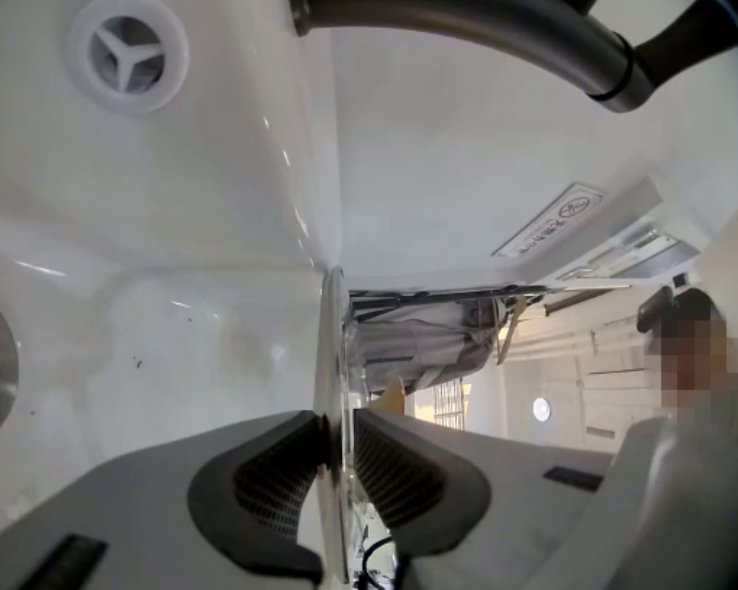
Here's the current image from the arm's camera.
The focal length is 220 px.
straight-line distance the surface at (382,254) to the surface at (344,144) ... 9 inches
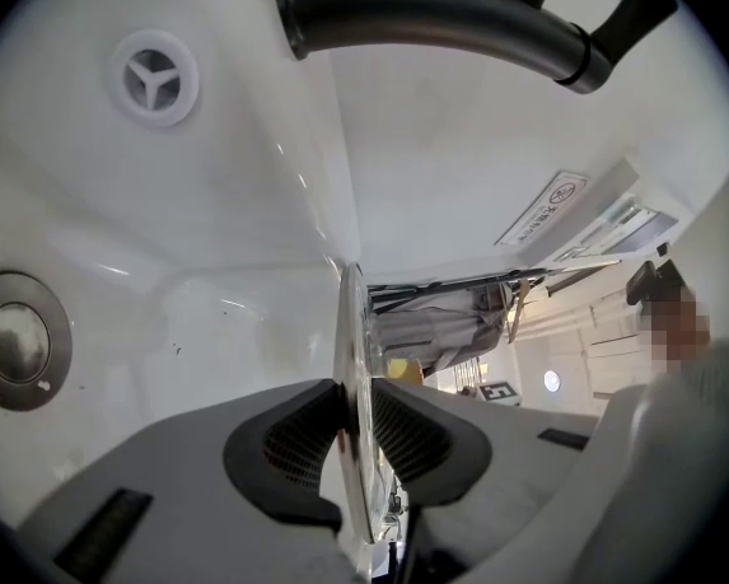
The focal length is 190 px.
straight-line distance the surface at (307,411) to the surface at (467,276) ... 24 inches
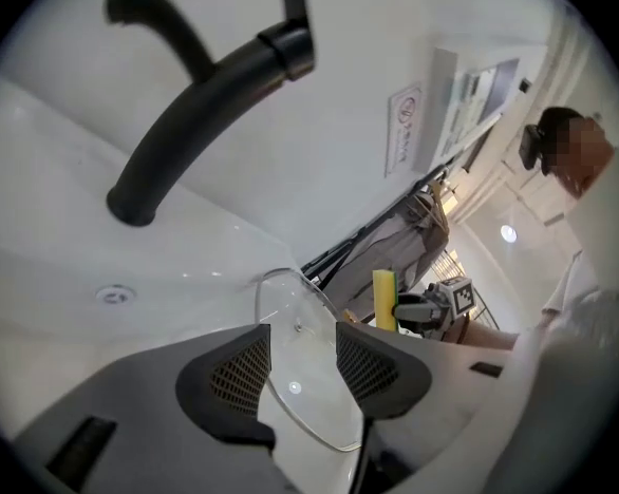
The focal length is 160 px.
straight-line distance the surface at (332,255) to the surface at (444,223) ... 22 inches
